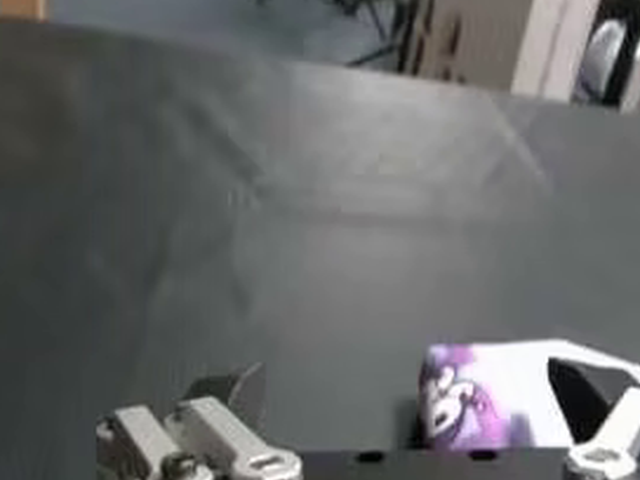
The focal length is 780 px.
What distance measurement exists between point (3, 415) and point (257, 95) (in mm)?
269

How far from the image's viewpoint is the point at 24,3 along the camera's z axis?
190.3cm

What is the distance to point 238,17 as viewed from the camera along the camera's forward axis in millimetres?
2995

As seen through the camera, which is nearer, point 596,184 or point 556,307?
point 556,307

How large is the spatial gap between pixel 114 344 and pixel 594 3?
44.56 inches

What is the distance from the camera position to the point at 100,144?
38.9 centimetres

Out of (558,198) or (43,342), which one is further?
(558,198)

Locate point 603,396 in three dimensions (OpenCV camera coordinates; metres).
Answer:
(0.078, 0.042, 0.208)

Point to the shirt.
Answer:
[469, 398]

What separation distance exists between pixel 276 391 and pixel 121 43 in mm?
310

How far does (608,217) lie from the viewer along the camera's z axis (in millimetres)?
409

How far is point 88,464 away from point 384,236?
0.172 metres

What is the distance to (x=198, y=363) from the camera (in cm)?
27.6

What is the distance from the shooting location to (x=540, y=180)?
433mm

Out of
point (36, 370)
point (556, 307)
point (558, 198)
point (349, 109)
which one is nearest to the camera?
point (36, 370)

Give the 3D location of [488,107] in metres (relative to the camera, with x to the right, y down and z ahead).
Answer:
(0.114, -0.090, 0.511)

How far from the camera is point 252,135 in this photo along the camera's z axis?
422 mm

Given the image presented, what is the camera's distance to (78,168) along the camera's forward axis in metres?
0.367
